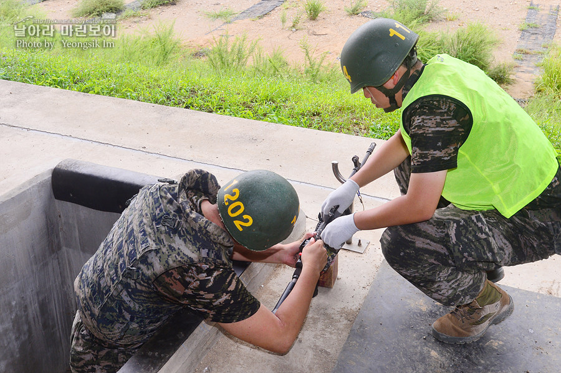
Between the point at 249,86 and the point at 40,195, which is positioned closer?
the point at 40,195

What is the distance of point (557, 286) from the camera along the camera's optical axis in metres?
2.60

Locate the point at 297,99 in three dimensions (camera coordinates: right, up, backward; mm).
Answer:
(187, 989, -5648)

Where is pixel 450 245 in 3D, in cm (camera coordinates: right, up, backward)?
(70, -24, -205)

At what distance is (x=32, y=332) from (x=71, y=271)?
1.40 feet

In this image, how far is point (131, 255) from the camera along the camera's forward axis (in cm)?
171

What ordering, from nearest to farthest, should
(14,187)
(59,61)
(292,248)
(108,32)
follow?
(292,248) → (14,187) → (59,61) → (108,32)

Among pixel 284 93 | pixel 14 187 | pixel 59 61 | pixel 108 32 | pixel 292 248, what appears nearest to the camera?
pixel 292 248

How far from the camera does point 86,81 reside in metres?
6.00

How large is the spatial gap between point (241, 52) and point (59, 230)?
5714 millimetres

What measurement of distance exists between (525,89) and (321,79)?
12.0ft

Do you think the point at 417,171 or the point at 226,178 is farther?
the point at 226,178

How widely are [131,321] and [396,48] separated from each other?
1.49m

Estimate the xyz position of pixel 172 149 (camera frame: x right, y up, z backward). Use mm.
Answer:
(-915, 313, -4242)

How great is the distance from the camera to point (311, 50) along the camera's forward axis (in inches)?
429

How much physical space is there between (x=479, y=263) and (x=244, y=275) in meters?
1.06

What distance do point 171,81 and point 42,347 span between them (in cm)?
362

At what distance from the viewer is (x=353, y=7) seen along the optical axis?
13.1 meters

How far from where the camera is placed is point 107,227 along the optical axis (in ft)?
9.52

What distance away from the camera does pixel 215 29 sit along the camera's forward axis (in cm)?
1268

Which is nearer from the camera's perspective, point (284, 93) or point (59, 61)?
point (284, 93)

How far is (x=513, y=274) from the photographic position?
107 inches

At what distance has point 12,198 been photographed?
275 cm
